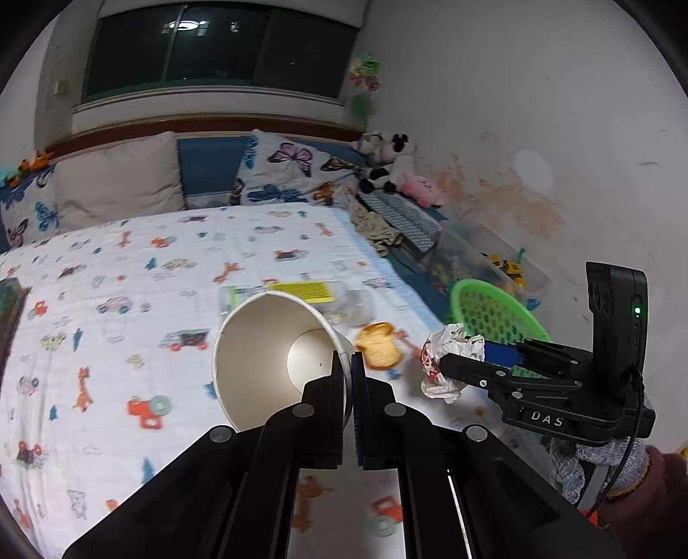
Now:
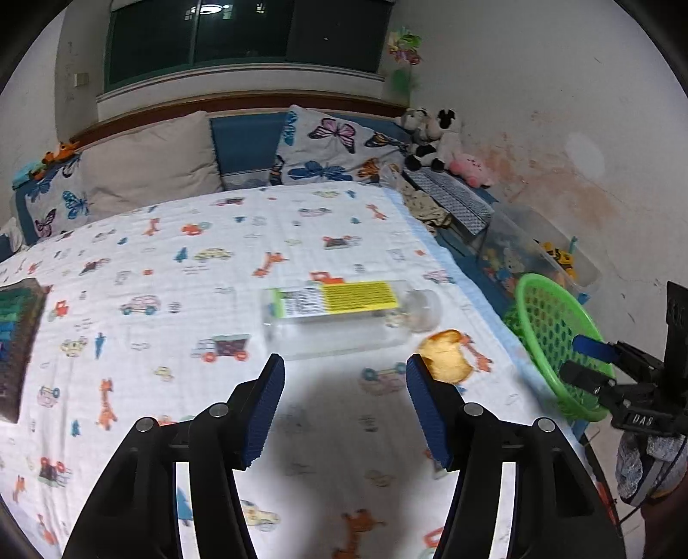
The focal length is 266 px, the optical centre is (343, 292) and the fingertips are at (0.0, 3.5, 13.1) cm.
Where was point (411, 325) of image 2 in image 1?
[348, 321]
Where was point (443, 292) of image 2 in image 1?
[380, 295]
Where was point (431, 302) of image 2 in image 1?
[364, 300]
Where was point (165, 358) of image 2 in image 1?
[137, 349]
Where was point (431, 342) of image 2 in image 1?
[365, 333]
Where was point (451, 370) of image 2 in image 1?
[385, 358]
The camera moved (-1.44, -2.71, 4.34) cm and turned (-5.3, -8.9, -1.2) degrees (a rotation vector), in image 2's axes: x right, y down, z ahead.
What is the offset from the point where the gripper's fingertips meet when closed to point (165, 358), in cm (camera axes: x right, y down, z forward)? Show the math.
Same point in image 1: (137, 349)
Lens distortion: significant, but it mostly cancels in the depth
Without the rotation = (137, 349) rotated by (5.3, 8.9, 1.2) degrees = (198, 316)
Shift in y = 316 − 358 = -42 px
Pixels from centre = 316 − 292 = 24 px
Depth = (focal length × move down − pixels from centre × move ahead) ÷ shift = (266 × (-2.71) − 24 × 4.34) ÷ (-42) = (-720.86 − 104.16) ÷ (-42) = -825.02 ÷ (-42) = 19.6 cm
Right of the camera ≈ -16.1 cm
Down from the camera ≈ 6.0 cm
Offset = (right, down, depth) − fingertips = (-16.1, 6.0, 19.6) − (0.0, 3.5, 13.1) = (-16.1, 2.5, 6.5) cm
If I closed now, would that point be between the fingertips? no
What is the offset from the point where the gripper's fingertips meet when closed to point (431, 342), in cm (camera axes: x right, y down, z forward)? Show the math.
Same point in image 1: (365, 333)
Lens distortion: too large to triangulate
Depth ≈ 23.1 cm
Right of the camera ≈ 8.1 cm
Down from the camera ≈ 4.6 cm
Offset = (right, down, depth) − fingertips = (8.1, 4.6, 23.1) − (0.0, 3.5, 13.1) = (8.1, 1.1, 10.0) cm
If I closed now, would that point be between the fingertips? no
